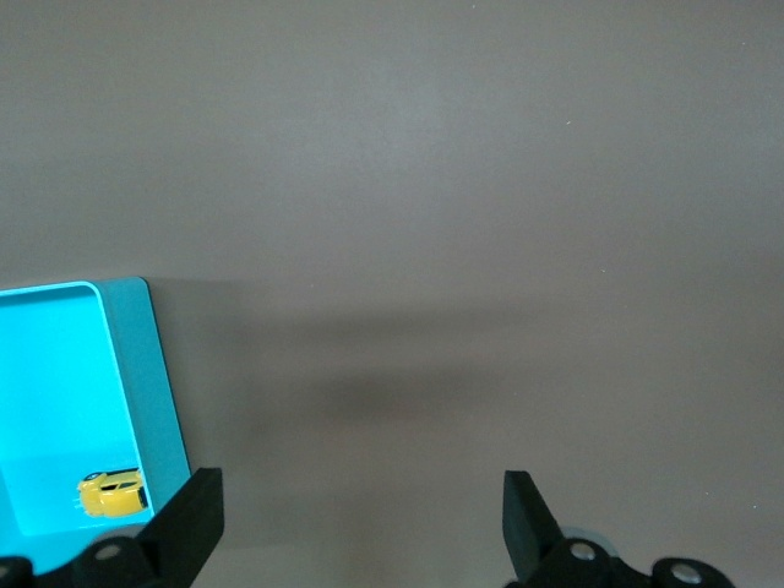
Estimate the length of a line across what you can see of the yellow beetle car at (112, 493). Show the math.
True size ≈ 5.0 cm
Edge pixels: (110, 472), (114, 515)
Apparent size = √((114 − 110)² + (515 − 472)²) = 43 px
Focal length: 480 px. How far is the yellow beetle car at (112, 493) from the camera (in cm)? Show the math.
Depth = focal length × true size / apparent size = 480 × 5.0 / 43 = 55.8 cm
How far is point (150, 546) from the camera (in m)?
0.112
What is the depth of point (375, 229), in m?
0.525
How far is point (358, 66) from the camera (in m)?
0.494
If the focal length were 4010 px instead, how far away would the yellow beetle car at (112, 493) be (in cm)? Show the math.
Depth = focal length × true size / apparent size = 4010 × 5.0 / 43 = 466.3 cm
